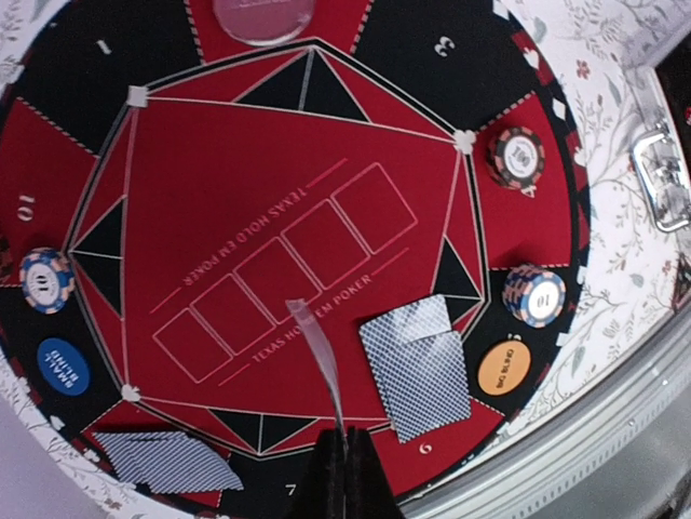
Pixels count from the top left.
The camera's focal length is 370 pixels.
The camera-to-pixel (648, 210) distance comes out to 26cm.
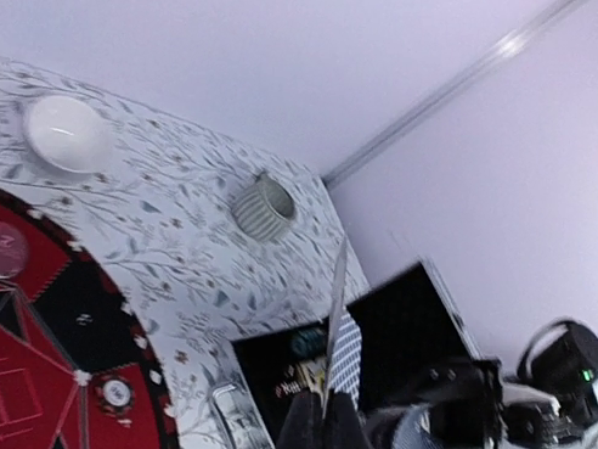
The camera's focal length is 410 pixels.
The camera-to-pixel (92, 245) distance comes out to 45cm.
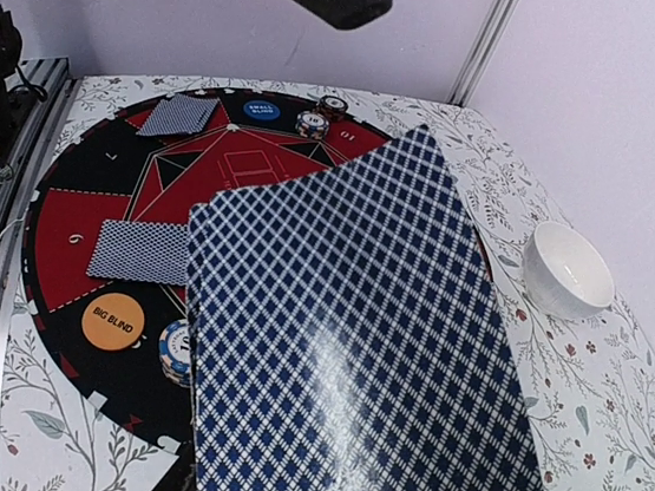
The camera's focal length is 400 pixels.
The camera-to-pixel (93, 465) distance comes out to 20cm.
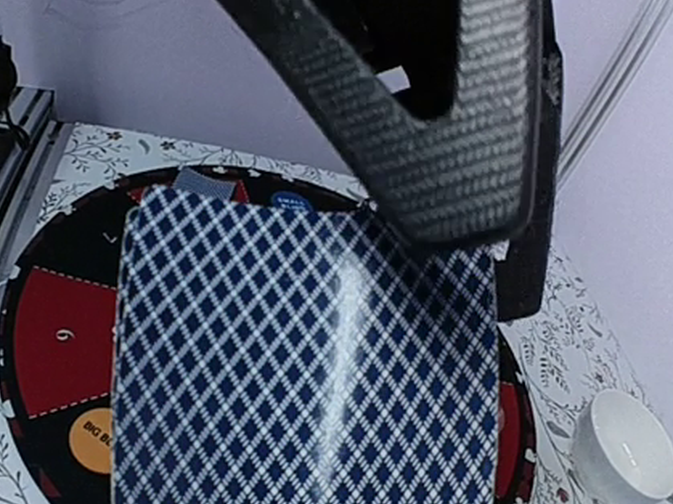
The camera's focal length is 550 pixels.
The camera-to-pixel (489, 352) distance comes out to 7cm.
